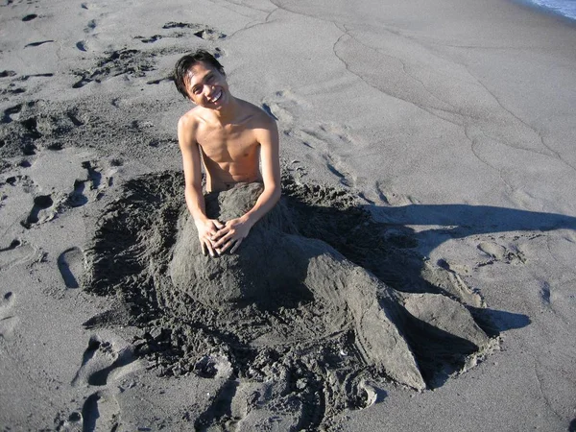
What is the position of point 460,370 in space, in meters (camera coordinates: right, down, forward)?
(0.83, 0.74, 2.96)

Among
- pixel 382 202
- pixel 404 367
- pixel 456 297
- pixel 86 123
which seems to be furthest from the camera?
pixel 86 123

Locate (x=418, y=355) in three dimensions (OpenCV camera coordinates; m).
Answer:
(0.64, 0.69, 3.03)

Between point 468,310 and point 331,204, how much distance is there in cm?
134

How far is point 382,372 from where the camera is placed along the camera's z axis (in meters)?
2.95

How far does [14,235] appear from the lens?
12.5 feet

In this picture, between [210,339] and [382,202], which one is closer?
[210,339]

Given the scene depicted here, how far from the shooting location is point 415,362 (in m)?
2.89

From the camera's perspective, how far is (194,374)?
2916 millimetres

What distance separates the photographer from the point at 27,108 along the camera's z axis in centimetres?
527

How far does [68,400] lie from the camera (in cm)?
276

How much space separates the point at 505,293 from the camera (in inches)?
137

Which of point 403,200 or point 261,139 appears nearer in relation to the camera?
point 261,139

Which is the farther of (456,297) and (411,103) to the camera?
(411,103)

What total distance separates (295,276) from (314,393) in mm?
699

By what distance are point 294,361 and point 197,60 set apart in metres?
1.61

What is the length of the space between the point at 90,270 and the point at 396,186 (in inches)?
86.0

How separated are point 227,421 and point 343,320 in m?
0.84

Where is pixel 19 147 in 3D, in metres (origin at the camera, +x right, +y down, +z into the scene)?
(-2.05, -0.52, 4.71)

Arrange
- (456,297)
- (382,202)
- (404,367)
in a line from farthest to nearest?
(382,202) > (456,297) > (404,367)

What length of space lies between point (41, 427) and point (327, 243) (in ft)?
6.22

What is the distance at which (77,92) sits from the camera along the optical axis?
5570mm

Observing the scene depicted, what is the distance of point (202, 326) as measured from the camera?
10.6 ft
